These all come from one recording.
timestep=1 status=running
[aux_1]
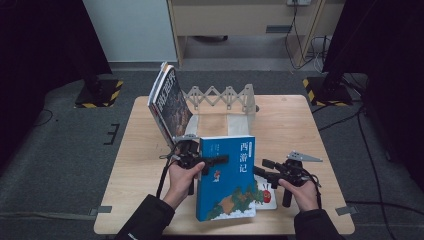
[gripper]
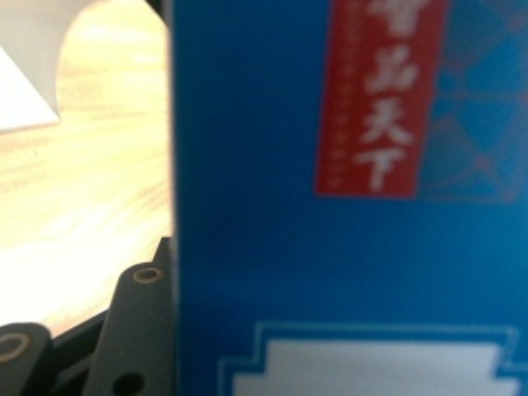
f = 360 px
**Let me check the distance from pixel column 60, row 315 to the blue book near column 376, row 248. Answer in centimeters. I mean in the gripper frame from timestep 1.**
Close to 20.9cm.

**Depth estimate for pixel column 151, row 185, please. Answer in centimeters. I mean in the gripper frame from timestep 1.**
31.1cm.

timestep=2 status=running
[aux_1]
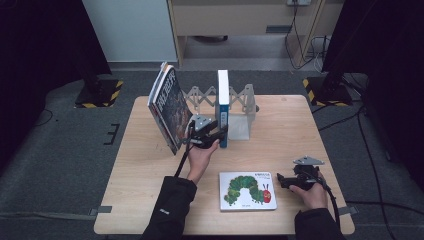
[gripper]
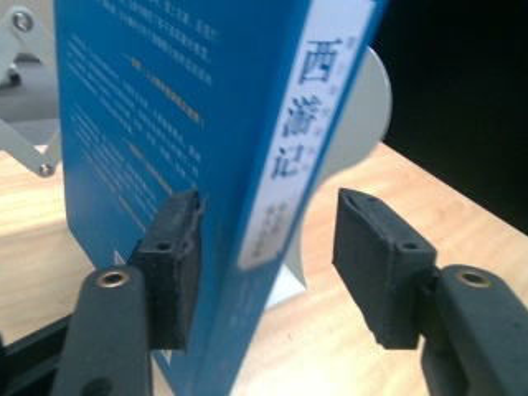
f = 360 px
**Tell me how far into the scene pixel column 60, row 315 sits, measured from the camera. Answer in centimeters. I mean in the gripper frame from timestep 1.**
Pixel column 60, row 315 sits about 19.7cm away.

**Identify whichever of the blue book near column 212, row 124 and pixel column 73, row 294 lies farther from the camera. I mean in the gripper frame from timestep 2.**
Pixel column 73, row 294 is more distant.

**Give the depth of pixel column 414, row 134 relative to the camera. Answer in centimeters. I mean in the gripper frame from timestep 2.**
Roughly 90.1cm from the viewpoint.

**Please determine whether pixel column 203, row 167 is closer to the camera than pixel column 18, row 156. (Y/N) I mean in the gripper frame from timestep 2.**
Y.

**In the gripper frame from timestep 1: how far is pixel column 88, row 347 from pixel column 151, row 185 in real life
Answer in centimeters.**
They're about 25.1cm apart.

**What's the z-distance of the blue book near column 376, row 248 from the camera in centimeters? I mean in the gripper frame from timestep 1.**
4.8cm, roughly.

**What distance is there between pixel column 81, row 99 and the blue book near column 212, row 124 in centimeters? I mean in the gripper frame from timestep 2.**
Best guess: 10.9cm.

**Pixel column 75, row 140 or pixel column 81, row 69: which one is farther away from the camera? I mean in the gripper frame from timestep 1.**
Pixel column 81, row 69, it's more distant.

